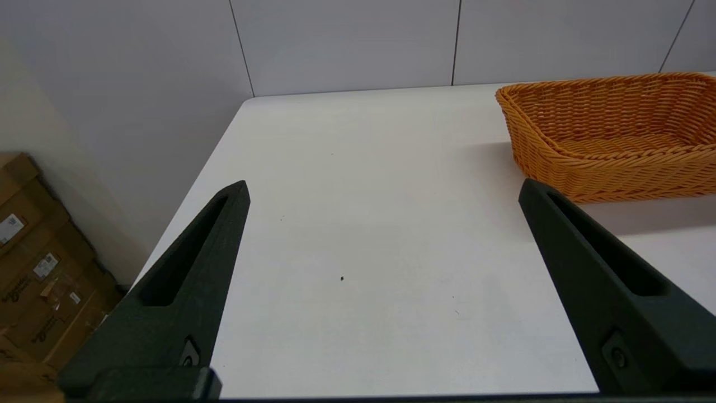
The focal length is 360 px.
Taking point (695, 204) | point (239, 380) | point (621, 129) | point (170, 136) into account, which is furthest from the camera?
point (170, 136)

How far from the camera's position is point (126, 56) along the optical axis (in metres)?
0.62

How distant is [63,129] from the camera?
0.71 m

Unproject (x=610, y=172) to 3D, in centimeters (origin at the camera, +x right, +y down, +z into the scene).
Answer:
(26.1, -3.6, 37.8)

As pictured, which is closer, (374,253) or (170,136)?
(374,253)

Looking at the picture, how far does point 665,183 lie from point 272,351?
0.46 metres

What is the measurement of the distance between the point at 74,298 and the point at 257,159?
2.483 feet

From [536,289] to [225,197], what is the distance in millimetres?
328

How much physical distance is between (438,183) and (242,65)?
16.85 inches

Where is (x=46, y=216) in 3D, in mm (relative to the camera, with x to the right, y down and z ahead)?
(-738, 23, 832)

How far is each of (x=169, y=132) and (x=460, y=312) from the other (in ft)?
2.19

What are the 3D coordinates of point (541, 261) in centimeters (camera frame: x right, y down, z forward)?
(18.4, 5.7, 37.2)

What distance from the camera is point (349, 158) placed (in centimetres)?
52.4

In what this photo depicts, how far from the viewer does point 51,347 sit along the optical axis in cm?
84.3

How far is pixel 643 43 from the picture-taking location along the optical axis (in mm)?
662

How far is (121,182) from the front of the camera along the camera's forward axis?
80.3 centimetres

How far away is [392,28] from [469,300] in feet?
1.62

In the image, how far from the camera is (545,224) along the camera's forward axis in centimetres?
10.9

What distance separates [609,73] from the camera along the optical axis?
0.70m

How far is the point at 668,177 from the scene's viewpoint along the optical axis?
1.310ft

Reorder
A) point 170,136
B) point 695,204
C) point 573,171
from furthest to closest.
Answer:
point 170,136 > point 695,204 > point 573,171

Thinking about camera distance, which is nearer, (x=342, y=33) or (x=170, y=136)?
(x=342, y=33)

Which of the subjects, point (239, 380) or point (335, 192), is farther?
point (335, 192)
